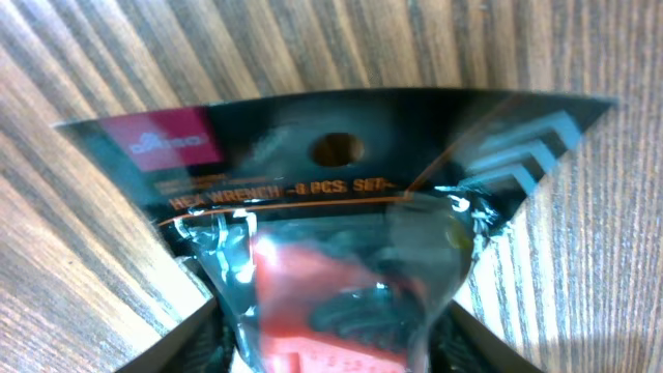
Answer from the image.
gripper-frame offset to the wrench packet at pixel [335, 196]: Right: 0.2 cm, then up: 4.0 cm, then back: 0.9 cm
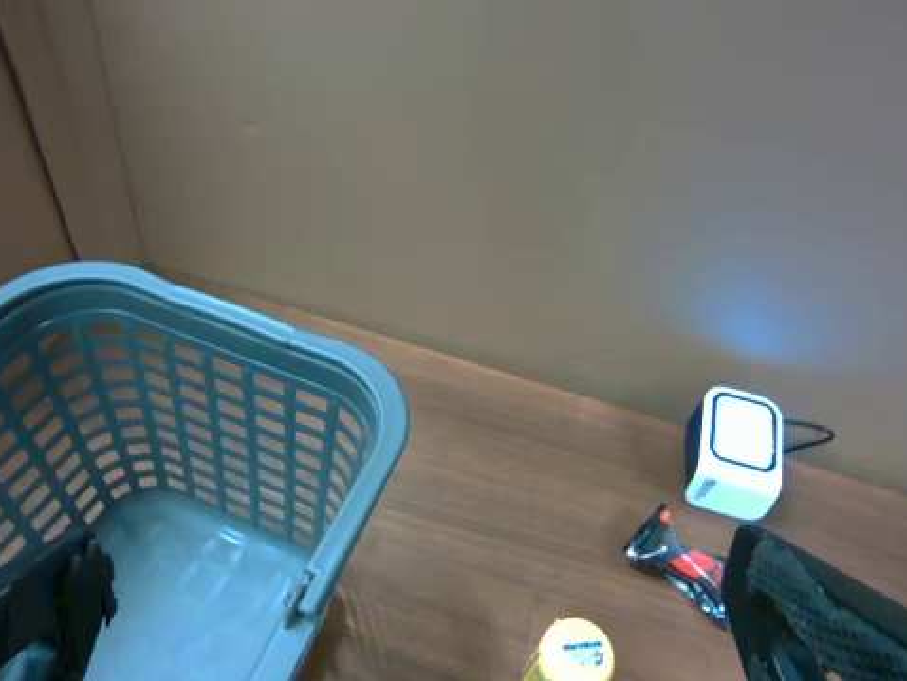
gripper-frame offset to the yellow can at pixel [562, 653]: Right: 11.2 cm, then down: 35.4 cm, then forward: 25.0 cm
